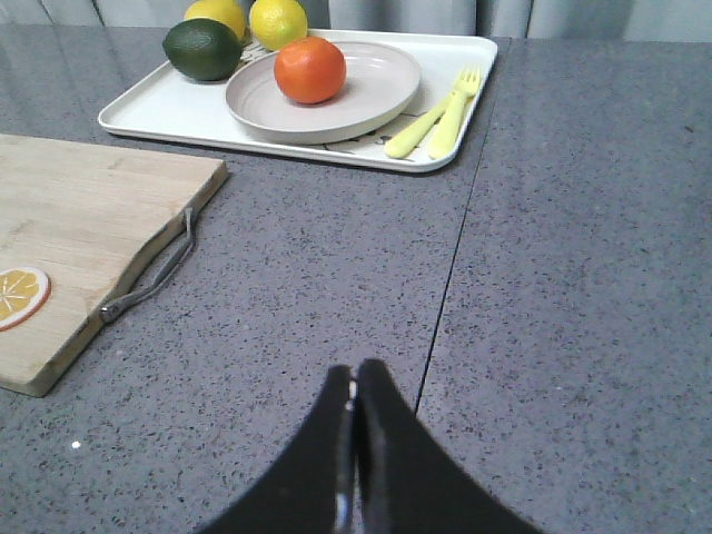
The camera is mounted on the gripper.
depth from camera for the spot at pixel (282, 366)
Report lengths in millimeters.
334
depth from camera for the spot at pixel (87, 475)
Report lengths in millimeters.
294
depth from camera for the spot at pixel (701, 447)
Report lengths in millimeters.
274
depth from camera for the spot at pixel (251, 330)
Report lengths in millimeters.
357
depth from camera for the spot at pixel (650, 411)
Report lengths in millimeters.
291
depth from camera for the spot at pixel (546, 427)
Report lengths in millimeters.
290
